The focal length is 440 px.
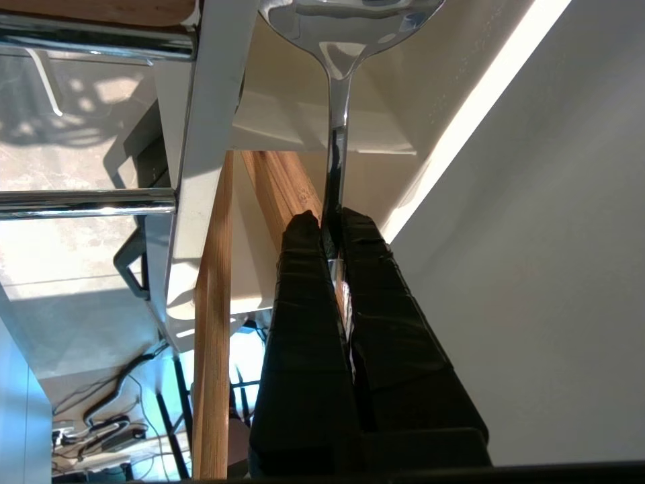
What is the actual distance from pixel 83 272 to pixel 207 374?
1.017 metres

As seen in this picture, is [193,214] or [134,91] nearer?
[193,214]

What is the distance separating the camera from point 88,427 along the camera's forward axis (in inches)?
67.20

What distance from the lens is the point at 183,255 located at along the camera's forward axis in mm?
132

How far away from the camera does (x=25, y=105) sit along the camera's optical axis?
59.2 cm

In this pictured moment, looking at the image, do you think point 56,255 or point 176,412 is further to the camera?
point 176,412

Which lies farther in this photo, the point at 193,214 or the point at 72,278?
the point at 72,278

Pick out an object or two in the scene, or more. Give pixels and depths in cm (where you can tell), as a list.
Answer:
- white plastic utensil caddy [203, 134]: 9.8 cm
- light-brown wooden chopstick [213, 323]: 13.2 cm
- shiny metal bowl [341, 101]
- pull-out dish rack [22, 205]

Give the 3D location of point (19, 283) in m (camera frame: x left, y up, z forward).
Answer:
(0.692, -0.094, 0.948)

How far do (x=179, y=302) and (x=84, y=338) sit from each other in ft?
4.129

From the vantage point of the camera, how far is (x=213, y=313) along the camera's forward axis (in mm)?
133

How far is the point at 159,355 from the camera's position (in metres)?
1.427

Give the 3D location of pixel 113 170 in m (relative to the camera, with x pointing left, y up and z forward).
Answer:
(0.368, 0.125, 0.743)

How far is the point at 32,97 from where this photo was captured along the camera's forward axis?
0.588m

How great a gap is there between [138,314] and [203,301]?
118.8cm

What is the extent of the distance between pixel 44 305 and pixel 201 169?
116.0cm

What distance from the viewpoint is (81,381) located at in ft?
4.574

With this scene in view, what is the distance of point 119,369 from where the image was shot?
1414 millimetres
